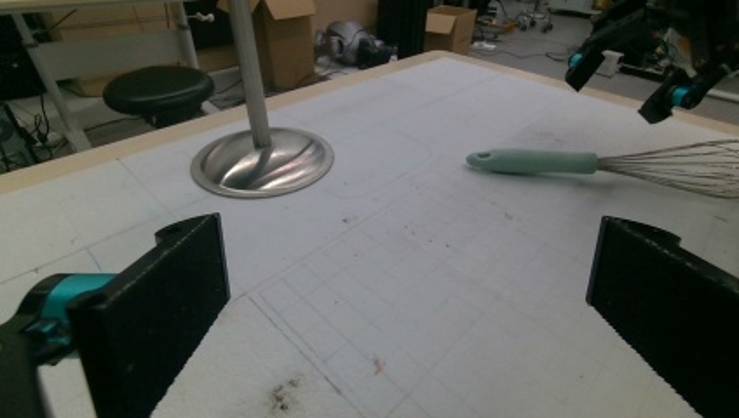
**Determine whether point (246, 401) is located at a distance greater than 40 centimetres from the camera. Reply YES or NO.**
NO

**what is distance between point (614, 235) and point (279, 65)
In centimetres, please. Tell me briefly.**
From point (614, 235) to point (279, 65) it is 234.6 centimetres.

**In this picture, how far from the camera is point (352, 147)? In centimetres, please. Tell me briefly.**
Point (352, 147) is at a depth of 43.8 centimetres.

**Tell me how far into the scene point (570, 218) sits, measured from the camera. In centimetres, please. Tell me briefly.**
The distance from the camera to point (570, 218) is 34.1 centimetres.

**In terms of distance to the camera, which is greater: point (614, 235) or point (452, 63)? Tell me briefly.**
Between point (614, 235) and point (452, 63), the greater distance from the camera belongs to point (452, 63).

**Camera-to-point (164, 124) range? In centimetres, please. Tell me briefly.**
From the viewpoint of this photo, point (164, 124) is 113.5 centimetres away.

